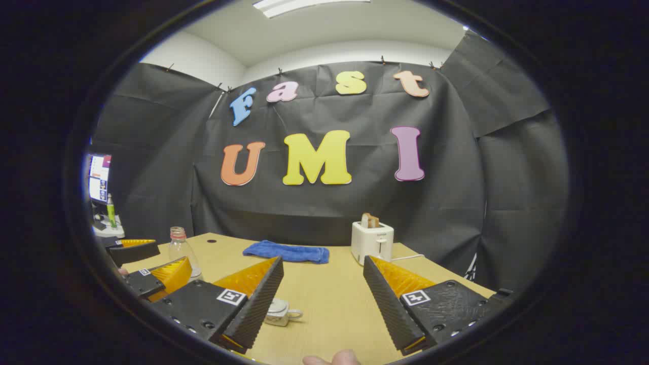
Looking at this photo, what's the depth of point (292, 281)? -> 0.414m
Q: distance between point (458, 166) and point (369, 81)? -> 0.831m
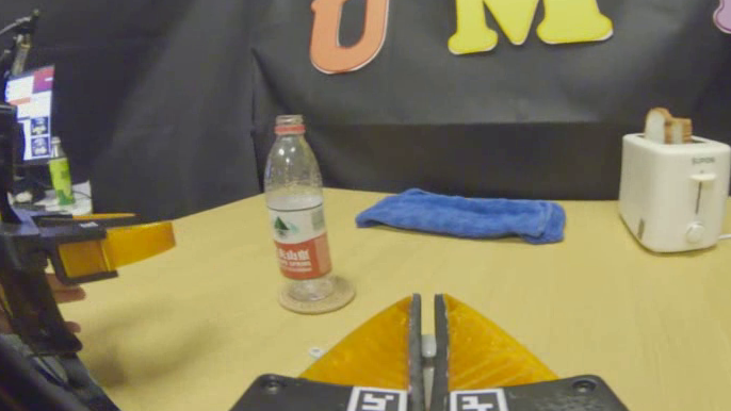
Looking at this photo, what's the depth of point (572, 167)? -> 0.565m
Q: distance between point (646, 166) and point (193, 345)? -> 0.593m
